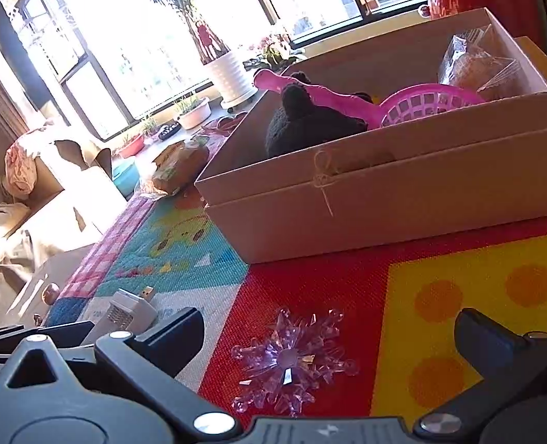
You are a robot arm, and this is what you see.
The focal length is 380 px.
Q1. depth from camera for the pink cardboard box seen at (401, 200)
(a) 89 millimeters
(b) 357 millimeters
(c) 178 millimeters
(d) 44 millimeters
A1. (c)

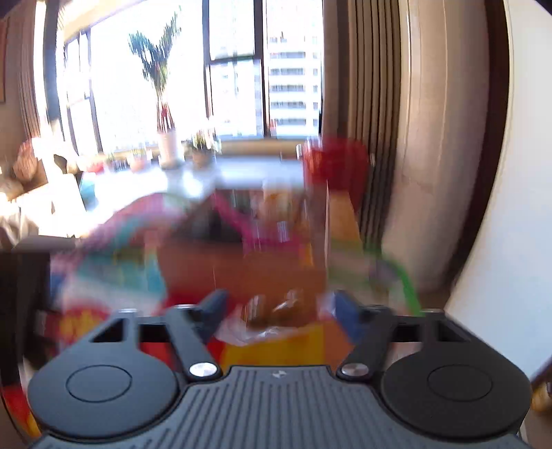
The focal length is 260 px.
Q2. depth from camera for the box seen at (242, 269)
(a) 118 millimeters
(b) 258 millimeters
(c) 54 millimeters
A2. (b)

